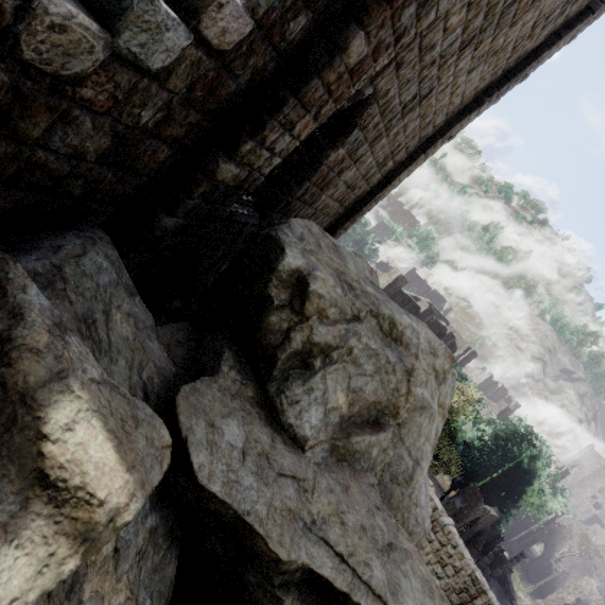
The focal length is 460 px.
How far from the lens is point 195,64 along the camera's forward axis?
377cm

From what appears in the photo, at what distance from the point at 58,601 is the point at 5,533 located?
1063mm

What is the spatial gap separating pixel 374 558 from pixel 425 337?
3.77 meters

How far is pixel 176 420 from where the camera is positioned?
14.2 ft

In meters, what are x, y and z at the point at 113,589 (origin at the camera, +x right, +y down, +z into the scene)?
(-1.33, 1.98, 3.44)

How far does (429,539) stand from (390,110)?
19842mm

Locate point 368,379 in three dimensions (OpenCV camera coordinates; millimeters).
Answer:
(990, 1109, 7214)

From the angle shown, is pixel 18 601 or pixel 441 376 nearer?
pixel 18 601

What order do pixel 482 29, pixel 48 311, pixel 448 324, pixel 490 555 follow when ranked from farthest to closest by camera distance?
1. pixel 448 324
2. pixel 490 555
3. pixel 482 29
4. pixel 48 311

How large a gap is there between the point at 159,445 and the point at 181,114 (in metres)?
3.00

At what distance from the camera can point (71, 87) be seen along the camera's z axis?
3.10 meters

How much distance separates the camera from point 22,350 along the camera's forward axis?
253 cm

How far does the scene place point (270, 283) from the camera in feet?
18.2

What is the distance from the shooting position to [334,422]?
6.47 m

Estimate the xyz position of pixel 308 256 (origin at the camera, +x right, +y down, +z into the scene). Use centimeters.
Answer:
(7, -62, 596)

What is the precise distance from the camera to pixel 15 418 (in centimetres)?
237

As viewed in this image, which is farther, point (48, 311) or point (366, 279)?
point (366, 279)

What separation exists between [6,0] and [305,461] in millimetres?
5180

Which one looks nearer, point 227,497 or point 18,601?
point 18,601

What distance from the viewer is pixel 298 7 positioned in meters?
4.04

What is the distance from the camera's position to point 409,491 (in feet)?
29.7

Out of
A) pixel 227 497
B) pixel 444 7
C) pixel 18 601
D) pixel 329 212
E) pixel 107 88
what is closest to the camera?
pixel 18 601

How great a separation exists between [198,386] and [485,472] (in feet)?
153
